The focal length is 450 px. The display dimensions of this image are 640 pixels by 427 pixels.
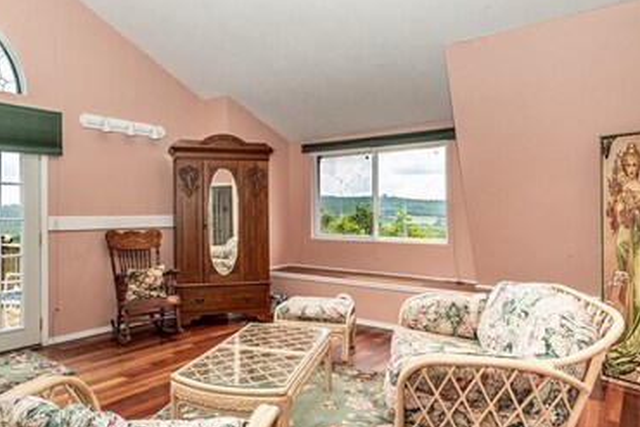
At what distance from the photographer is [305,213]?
20.0 ft

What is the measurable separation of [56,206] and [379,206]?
3.56 metres

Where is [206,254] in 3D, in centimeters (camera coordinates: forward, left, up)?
(448, 117, -41)

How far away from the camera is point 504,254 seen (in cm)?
413

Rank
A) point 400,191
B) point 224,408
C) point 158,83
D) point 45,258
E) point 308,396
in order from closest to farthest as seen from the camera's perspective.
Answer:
1. point 224,408
2. point 308,396
3. point 45,258
4. point 158,83
5. point 400,191

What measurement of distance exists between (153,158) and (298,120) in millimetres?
1817

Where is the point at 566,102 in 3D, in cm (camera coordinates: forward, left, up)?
(343, -169, 79)

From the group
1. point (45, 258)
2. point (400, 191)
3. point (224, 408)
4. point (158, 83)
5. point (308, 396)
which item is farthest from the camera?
point (400, 191)

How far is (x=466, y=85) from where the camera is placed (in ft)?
12.2

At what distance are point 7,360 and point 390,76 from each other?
159 inches

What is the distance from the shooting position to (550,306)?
2113 mm

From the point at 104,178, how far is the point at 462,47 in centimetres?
334

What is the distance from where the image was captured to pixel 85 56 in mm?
3939

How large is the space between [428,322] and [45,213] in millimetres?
3209

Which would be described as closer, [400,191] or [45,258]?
[45,258]

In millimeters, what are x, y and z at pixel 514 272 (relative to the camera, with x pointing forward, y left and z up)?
(4133, -1605, -487)

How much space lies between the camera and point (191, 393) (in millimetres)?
2039

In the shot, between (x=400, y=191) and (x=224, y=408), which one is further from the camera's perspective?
(x=400, y=191)

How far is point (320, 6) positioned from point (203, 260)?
2586 millimetres

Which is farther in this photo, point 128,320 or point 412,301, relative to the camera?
point 128,320

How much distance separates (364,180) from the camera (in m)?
5.73

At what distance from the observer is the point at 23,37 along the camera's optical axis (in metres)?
3.47

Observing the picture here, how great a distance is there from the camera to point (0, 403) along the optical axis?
922 millimetres
